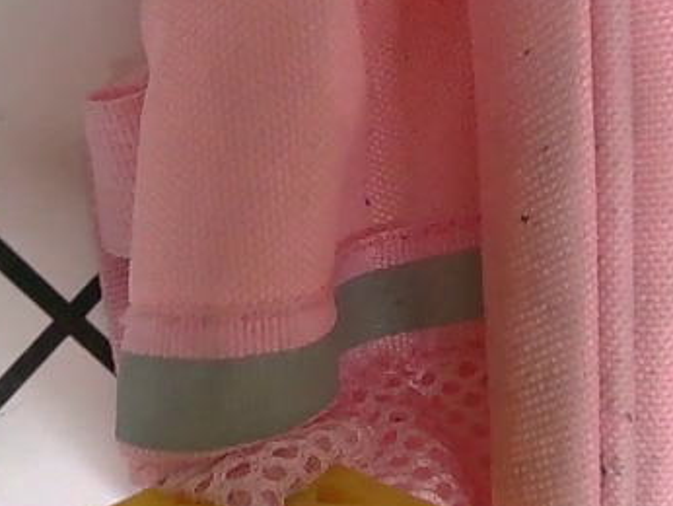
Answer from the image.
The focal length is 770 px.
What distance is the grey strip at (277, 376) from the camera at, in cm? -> Around 8.0 cm.
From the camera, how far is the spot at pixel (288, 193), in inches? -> Around 3.1 in.
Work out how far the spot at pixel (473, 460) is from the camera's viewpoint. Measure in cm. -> Around 10.4 cm.
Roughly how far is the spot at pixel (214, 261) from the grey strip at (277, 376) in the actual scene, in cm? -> Around 1.4 cm.
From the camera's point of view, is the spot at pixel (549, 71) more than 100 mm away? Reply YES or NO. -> NO.
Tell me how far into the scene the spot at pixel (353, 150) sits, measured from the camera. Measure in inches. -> Around 3.4 in.
